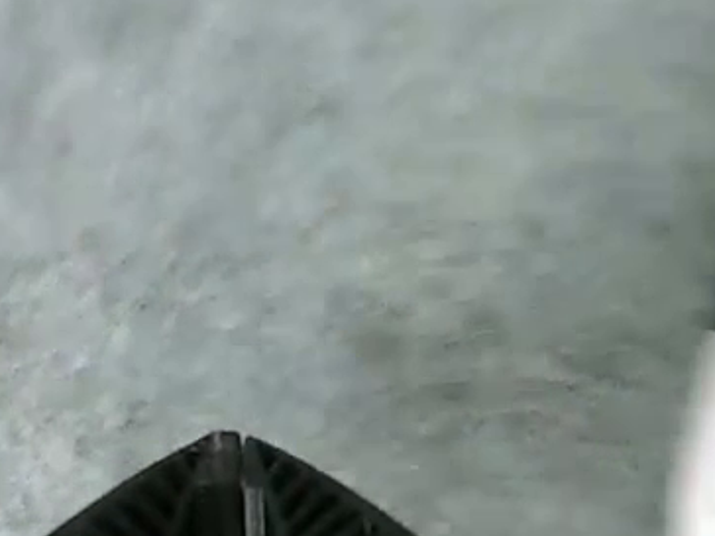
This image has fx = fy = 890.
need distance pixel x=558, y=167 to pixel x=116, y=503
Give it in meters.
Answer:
0.089
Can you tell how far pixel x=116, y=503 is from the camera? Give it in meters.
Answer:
0.108
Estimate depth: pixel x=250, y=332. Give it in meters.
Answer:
0.151
